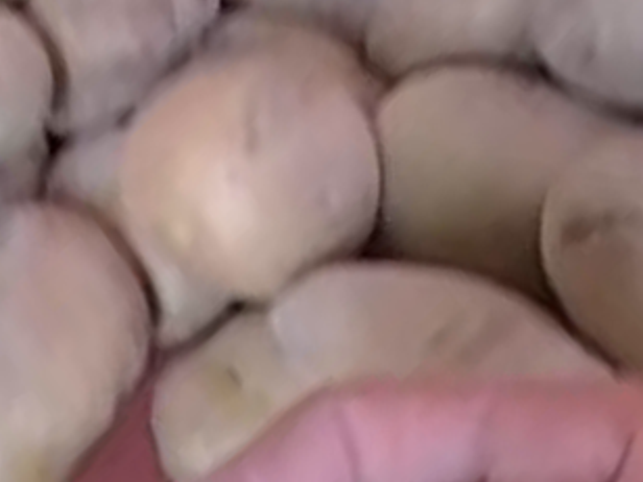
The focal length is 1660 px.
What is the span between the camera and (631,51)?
0.390 metres

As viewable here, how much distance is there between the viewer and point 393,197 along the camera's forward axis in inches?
15.77

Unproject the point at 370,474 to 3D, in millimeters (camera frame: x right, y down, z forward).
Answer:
(7, 34, 240)

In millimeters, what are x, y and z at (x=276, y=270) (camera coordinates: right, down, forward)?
(-11, 7, 390)

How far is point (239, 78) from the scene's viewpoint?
38.8 cm

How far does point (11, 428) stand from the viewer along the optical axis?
38.1 centimetres

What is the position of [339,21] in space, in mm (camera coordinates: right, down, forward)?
(5, -63, 486)

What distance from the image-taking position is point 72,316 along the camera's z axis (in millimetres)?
388

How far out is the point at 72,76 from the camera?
451 mm

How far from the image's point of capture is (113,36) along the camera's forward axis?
0.442 metres

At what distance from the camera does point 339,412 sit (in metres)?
0.242

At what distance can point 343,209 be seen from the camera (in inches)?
15.29
